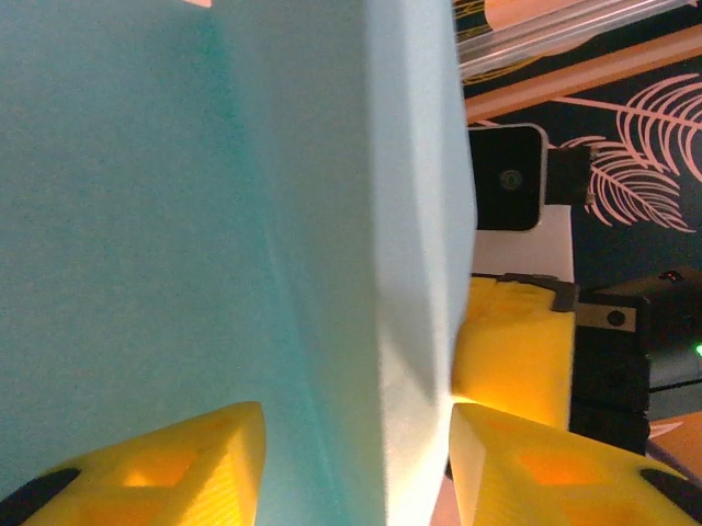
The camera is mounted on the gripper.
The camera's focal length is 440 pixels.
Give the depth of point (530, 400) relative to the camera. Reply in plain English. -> I'd estimate 104 millimeters.
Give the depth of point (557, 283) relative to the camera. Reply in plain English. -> I'd estimate 148 millimeters.
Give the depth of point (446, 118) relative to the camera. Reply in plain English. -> I'd estimate 72 millimeters.
